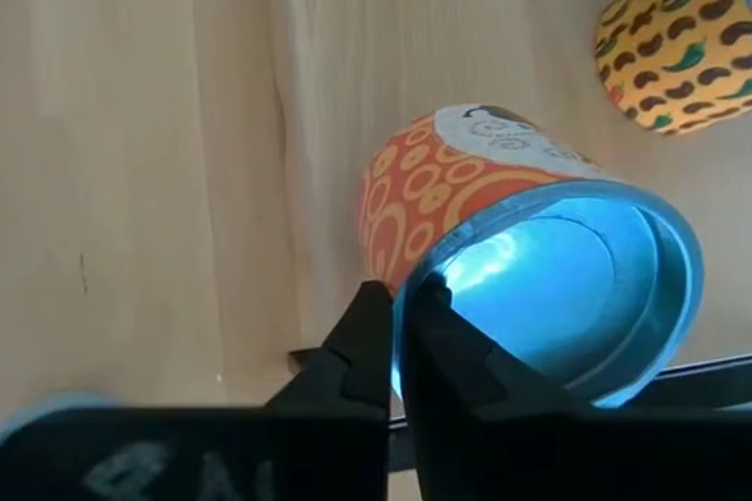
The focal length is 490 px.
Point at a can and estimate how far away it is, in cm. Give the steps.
Position in the image: (562, 252)
Edge pixels: (359, 240), (702, 268)
Span in pixels = √((702 - 359)² + (268 - 240)²) = 344 px
Real span ≈ 7.3 cm
Distance = focal length · real span / span in pixels = 490 · 7.3 / 344 = 10.4 cm
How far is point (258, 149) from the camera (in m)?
0.31
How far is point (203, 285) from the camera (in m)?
0.29
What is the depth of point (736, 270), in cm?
18.9
